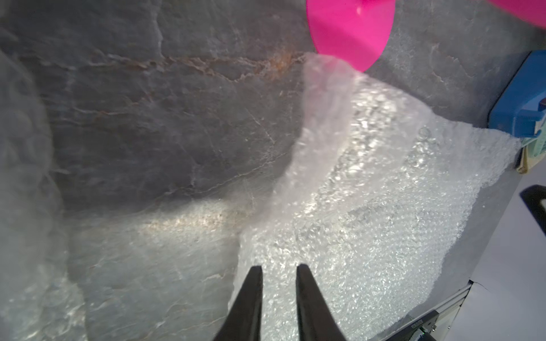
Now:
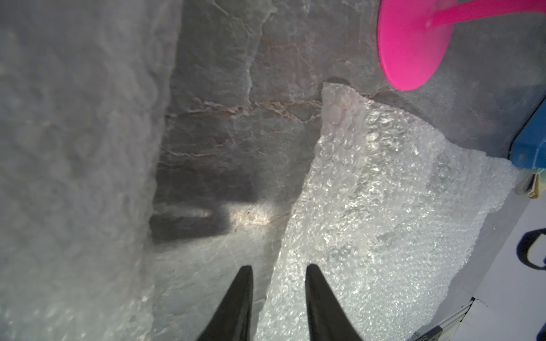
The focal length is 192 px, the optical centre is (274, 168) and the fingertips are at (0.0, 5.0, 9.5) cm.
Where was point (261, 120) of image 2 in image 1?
[181, 78]
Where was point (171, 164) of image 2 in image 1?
[79, 122]
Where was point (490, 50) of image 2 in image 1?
[447, 10]
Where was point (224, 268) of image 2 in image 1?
[165, 239]
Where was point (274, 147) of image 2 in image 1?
[201, 107]
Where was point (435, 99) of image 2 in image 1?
[389, 62]
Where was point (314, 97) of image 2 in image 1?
[241, 54]
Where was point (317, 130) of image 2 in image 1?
[252, 90]
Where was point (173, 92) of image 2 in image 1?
[67, 43]
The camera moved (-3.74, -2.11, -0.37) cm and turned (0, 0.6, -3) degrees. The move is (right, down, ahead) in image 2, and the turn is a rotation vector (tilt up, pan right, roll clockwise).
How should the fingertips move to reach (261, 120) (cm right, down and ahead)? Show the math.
In image 1: (181, 78)
Lens distortion: small
Corrected for the turn = (181, 78) rotated by (0, -0.6, 3) degrees = (183, 73)
Parallax in x = 183 - 261 = -78 px
Pixels from centre = 183 - 274 = -91 px
Depth = (focal length * move right - pixels from centre * move ahead) / parallax = (192 * (-3.74) - (-91) * (-0.37)) / (-78) = (-718.08 - 33.67) / (-78) = -751.75 / (-78) = 9.6 cm
Right of the camera: about -0.7 cm
Down from the camera: about -2.2 cm
From the fingertips = (right, down, depth) - fingertips = (-0.7, -2.2, 9.6) - (0.0, 5.0, 9.5) = (-0.7, -7.2, 0.1) cm
Is that point where the fingertips would close? no
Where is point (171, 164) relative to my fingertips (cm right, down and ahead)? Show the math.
In image 1: (79, 122)
Lens distortion: small
Corrected for the turn = (79, 122) rotated by (0, -0.6, 3) degrees = (78, 111)
Parallax in x = 78 - 171 = -93 px
Pixels from centre = 78 - 274 = -196 px
Depth = (focal length * move right - pixels from centre * move ahead) / parallax = (192 * (-3.74) - (-196) * (-0.37)) / (-93) = (-718.08 - 72.52) / (-93) = -790.6 / (-93) = 8.5 cm
Right of the camera = (x - centre x) * depth / focal length = (171 - 274) * 8.5 / 192 = -4.6 cm
Down from the camera = (y - centre y) * depth / focal length = (164 - 168) * 8.5 / 192 = -0.2 cm
From the fingertips = (right, down, depth) - fingertips = (-4.6, -0.2, 8.5) - (0.0, 5.0, 9.5) = (-4.6, -5.2, -1.0) cm
Is that point where the fingertips would close? no
